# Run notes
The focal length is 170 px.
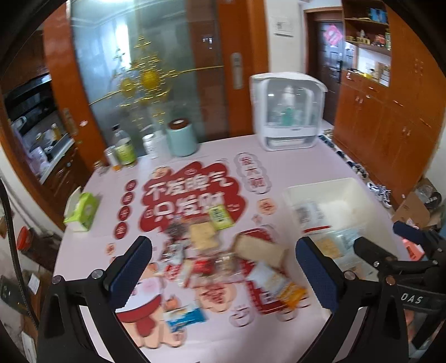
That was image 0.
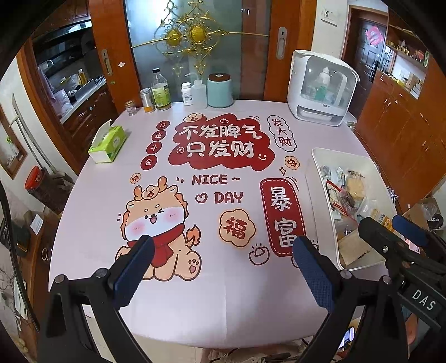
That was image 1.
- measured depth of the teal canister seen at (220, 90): 59.8 centimetres
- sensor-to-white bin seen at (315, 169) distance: 36.8 centimetres
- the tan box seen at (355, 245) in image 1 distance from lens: 26.2 centimetres
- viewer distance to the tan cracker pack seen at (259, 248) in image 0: 36.3 centimetres
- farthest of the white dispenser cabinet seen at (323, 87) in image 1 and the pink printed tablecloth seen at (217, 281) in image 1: the white dispenser cabinet
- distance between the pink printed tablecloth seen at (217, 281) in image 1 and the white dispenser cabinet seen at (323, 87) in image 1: 73.4 centimetres
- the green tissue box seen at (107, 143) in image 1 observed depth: 46.2 centimetres
